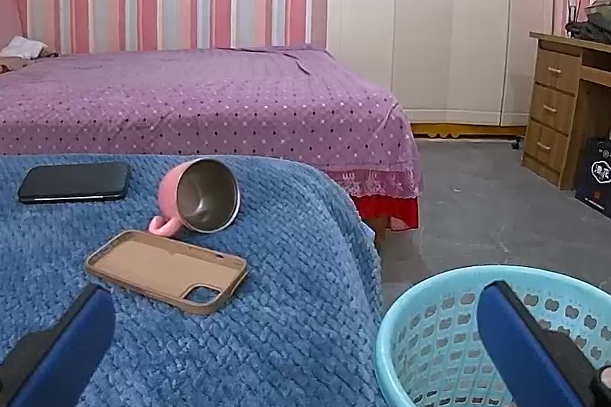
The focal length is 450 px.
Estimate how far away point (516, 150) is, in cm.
249.4
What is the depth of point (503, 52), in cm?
259.3
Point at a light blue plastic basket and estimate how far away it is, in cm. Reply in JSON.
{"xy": [434, 369], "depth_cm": 40.0}
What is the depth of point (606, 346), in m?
0.311
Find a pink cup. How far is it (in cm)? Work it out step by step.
Pixel: (198, 193)
Endpoints: (157, 200), (238, 192)
Size in the image = √((238 - 157)² + (200 - 192)²) = 81 px
True size ≈ 8.9 cm
Depth = focal length × true size / size in the image = 450 × 8.9 / 81 = 49.4 cm
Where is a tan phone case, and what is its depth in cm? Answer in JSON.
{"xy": [161, 268], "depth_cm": 38.9}
